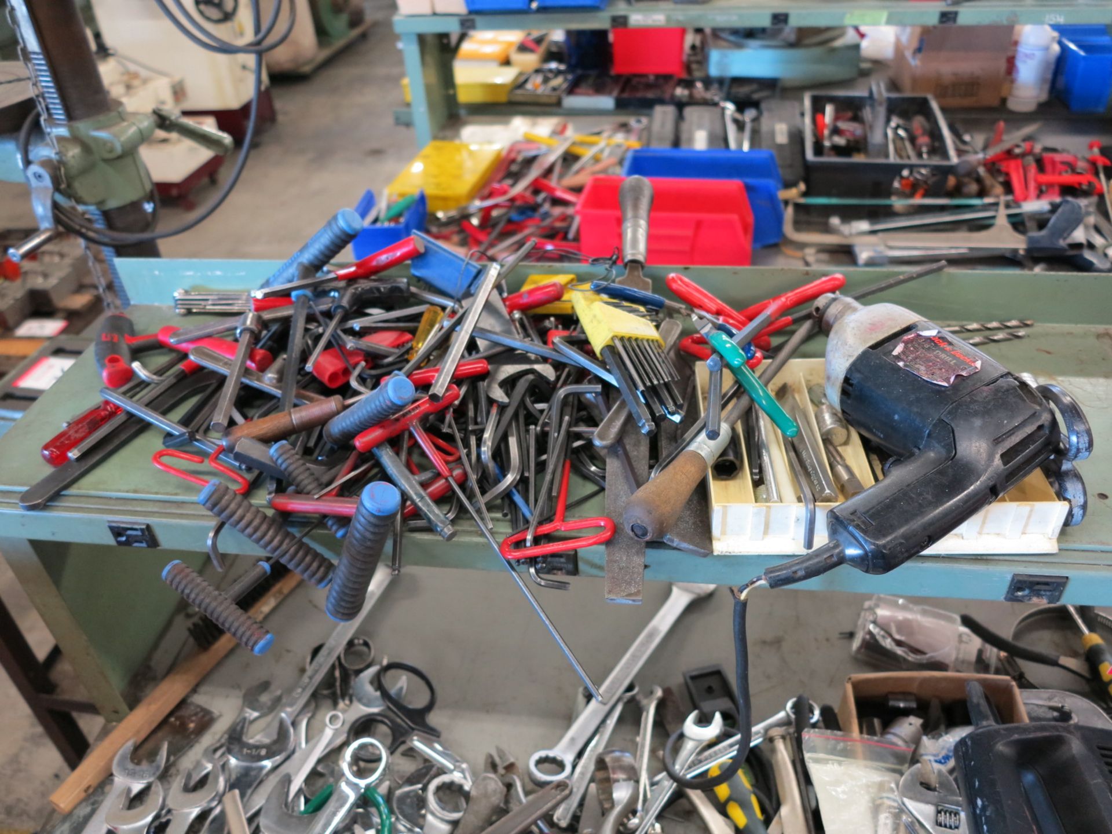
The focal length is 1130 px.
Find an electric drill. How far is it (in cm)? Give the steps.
Position in the image: (929, 435)
Opposite edges: (773, 586), (991, 359)
Size in pixels = sqrt((991 - 773)^2 + (586 - 359)^2) = 315 px
True size ≈ 24.2 cm
Depth = focal length * true size / size in pixels = 1130 * 24.2 / 315 = 86.8 cm
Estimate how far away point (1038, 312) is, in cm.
113.0
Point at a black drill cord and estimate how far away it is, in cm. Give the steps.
Position in the image: (742, 715)
Opposite edges: (699, 789), (746, 602)
Size in pixels = sqrt((746 - 699)^2 + (789 - 602)^2) = 193 px
True size ≈ 15.9 cm
Depth = focal length * true size / size in pixels = 1130 * 15.9 / 193 = 93.1 cm
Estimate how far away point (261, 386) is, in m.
1.06
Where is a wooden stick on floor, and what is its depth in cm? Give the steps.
Position in the image: (157, 706)
Opposite edges: (55, 806), (297, 575)
Size in pixels = sqrt((297 - 55)^2 + (806 - 575)^2) = 335 px
True size ≈ 37.5 cm
Depth = focal length * true size / size in pixels = 1130 * 37.5 / 335 = 126.5 cm
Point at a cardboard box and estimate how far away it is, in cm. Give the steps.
Position in the image: (926, 692)
Opposite edges: (842, 694), (1017, 692)
Size in pixels = sqrt((1017 - 842)^2 + (694 - 692)^2) = 175 px
True size ≈ 18.3 cm
Depth = focal length * true size / size in pixels = 1130 * 18.3 / 175 = 118.2 cm
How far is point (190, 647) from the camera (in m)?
1.37
